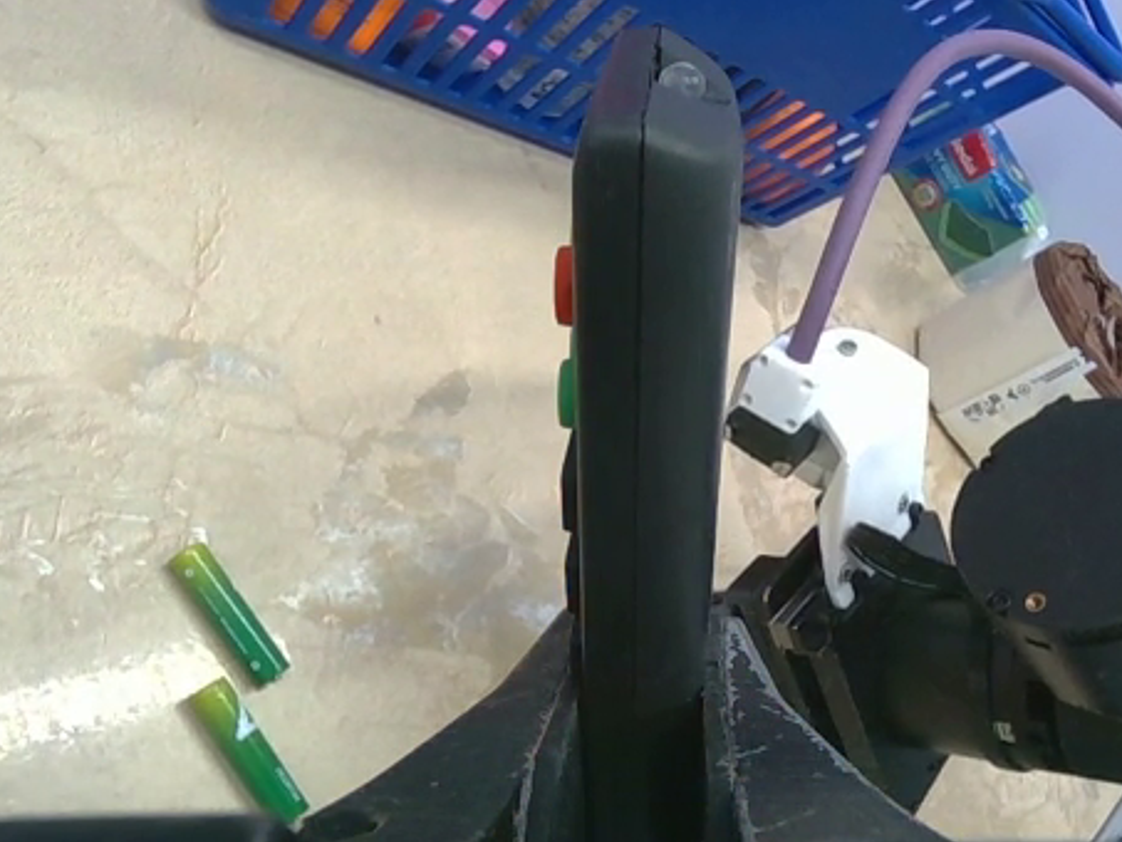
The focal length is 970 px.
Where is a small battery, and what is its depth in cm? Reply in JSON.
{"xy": [199, 570], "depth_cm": 26.2}
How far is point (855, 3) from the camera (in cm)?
38.8
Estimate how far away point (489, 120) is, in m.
0.422
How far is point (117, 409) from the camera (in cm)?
27.0
